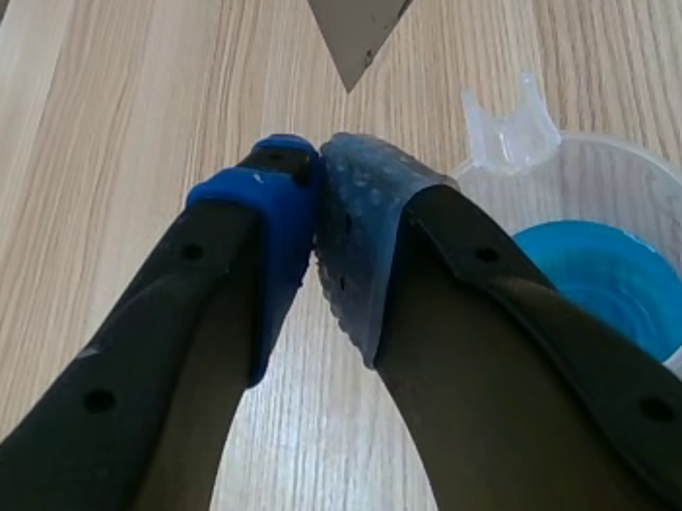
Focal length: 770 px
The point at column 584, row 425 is 24 cm above the table.
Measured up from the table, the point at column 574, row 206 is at 4 cm.
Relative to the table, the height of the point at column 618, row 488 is 24 cm.
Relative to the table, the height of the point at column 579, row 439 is 24 cm.
